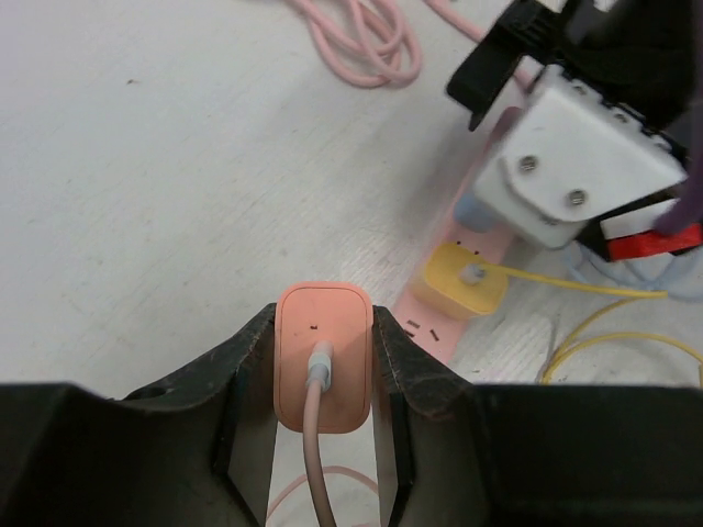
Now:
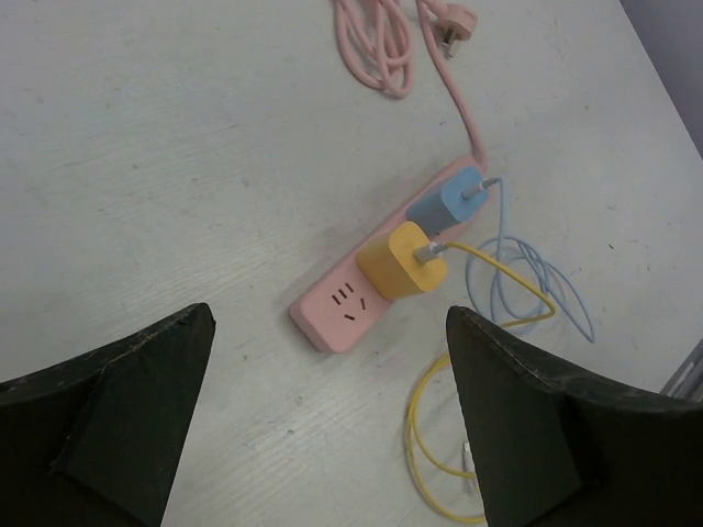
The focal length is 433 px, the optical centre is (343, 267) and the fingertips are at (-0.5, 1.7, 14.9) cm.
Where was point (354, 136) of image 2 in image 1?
[374, 150]
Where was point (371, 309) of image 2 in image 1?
[445, 336]
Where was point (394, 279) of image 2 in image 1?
[451, 306]
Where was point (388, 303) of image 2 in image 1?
[463, 321]
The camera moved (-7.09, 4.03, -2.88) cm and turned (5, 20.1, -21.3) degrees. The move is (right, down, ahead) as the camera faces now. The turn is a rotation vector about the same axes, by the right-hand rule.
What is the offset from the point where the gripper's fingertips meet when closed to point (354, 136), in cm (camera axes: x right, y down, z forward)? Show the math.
Match in image 1: (374, 150)
Lens distortion: small
With the camera's turn undone = (374, 150) rotated by (-5, -20.1, 21.3) degrees = (258, 178)
Shift in x = 258 - 354 = -96 px
Pixels from centre = 258 - 343 = -85 px
Depth = (focal length * move right - pixels from centre * move ahead) / shift = (433 * (-7.09) - (-85) * (-2.88)) / (-96) = (-3069.97 - 244.8) / (-96) = -3314.77 / (-96) = 34.5 cm
Right of the camera = (x - centre x) * depth / focal length = (354 - 343) * 34.5 / 433 = 0.9 cm
Down from the camera = (y - centre y) * depth / focal length = (136 - 267) * 34.5 / 433 = -10.4 cm
From the fingertips = (right, down, depth) - fingertips = (0.9, -10.4, 34.5) - (-0.5, 1.7, 14.9) = (1.4, -12.1, 19.6) cm
If I closed now, would that point be between the fingertips? no
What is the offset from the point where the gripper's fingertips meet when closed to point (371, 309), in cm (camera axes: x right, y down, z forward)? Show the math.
Match in image 1: (445, 336)
Lens distortion: small
With the camera's turn undone = (445, 336) rotated by (-5, -20.1, 21.3) degrees = (255, 379)
Shift in x = 255 - 371 = -116 px
Pixels from centre = 255 - 343 = -88 px
Depth = (focal length * move right - pixels from centre * move ahead) / shift = (433 * (-7.09) - (-88) * (-2.88)) / (-116) = (-3069.97 - 253.44) / (-116) = -3323.41 / (-116) = 28.7 cm
Right of the camera = (x - centre x) * depth / focal length = (371 - 343) * 28.7 / 433 = 1.9 cm
Down from the camera = (y - centre y) * depth / focal length = (309 - 267) * 28.7 / 433 = 2.8 cm
From the fingertips = (right, down, depth) - fingertips = (1.9, 2.8, 28.7) - (-0.5, 1.7, 14.9) = (2.4, 1.1, 13.8) cm
If I closed now, would that point be between the fingertips? no
